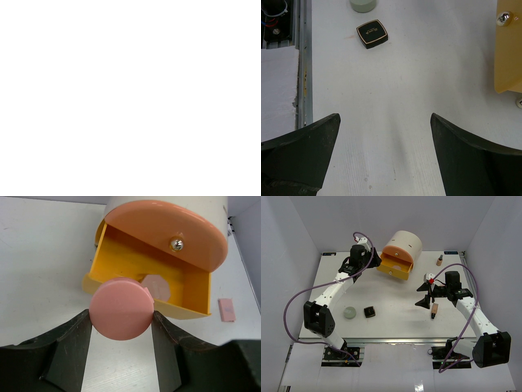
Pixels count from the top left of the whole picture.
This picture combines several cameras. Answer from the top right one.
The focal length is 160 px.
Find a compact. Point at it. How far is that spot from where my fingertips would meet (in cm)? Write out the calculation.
Where the fingertips would meet: pixel (384, 118), depth ≈ 14.9 cm
Compact: pixel (372, 34), depth ≈ 39.7 cm
Forward = object depth - fingertip depth = 39.7 - 14.9 = 24.8 cm
Right of the fingertips ≈ -4.2 cm
Down from the fingertips ≈ -18.2 cm
Total distance = sqrt(forward^2 + right^2 + down^2) = sqrt(24.8^2 + (-4.2)^2 + (-18.2)^2) = 31.0 cm
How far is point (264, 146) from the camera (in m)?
0.074
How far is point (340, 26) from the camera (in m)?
0.434
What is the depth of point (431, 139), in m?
0.324
